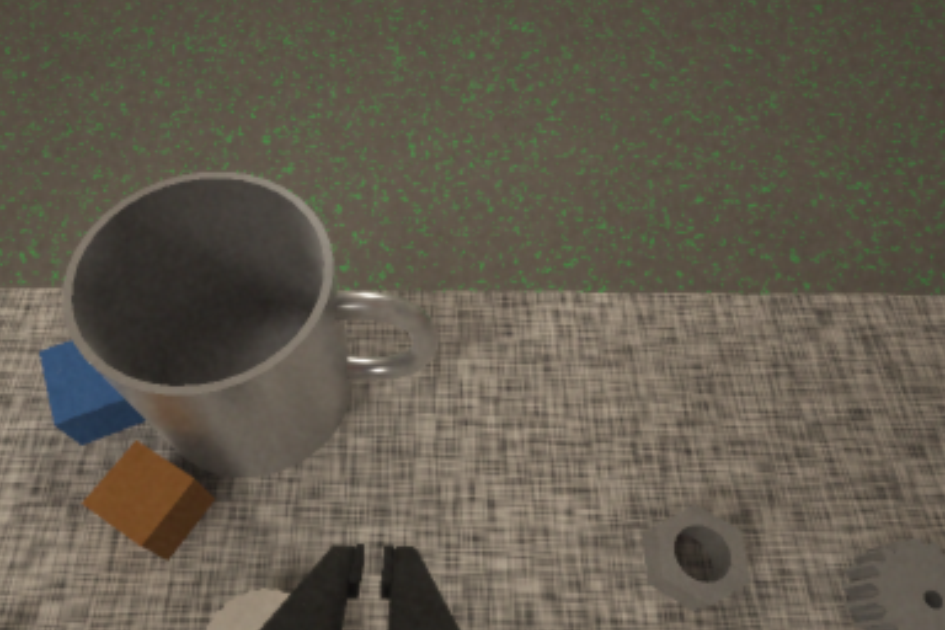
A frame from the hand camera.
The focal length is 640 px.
Give the along-axis distance from the fingertip plane to the block located at <82, 397>.
The block located at <82, 397> is 11.1 centimeters ahead.

Determine the vertical component, in the gripper camera image, of the mug's offset from the gripper's pointing line.
Roughly 3.4 centimeters up.

The gear: how do the jaws need to move on all three axes to get there?
The move is 19.1 centimeters right, 5.9 centimeters down and 7.3 centimeters forward.

Would a move to the left bring the gripper in line with the mug? True or false?
true

Please state the horizontal and vertical adjustment that aligns the gripper's axis with the block located at <82, 397>.
Shift 12.5 centimeters left and 0.7 centimeters up.

How far does the nut sit to either side of the jaws?
It comes to 12.6 centimeters right.

Work out how far left or right the block located at <148, 500> is from the claw.
Probably 8.9 centimeters left.

how much further does the gripper need to advance to be level with the block located at <148, 500>
Approximately 8.1 centimeters.

